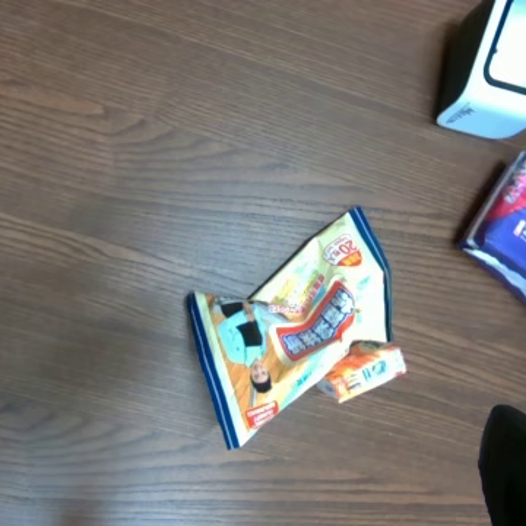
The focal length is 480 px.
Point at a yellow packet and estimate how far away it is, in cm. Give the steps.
Location: (275, 336)
Edge pixels: (206, 375), (389, 278)
Size in pixels = sqrt((389 - 206)**2 + (375 - 278)**2) = 207 px
Physical size ~ 19.7 cm
Depth = focal length * physical size / size in pixels = 480 * 19.7 / 207 = 45.7 cm
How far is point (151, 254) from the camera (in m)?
0.450
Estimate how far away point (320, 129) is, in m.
0.483
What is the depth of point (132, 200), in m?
0.449
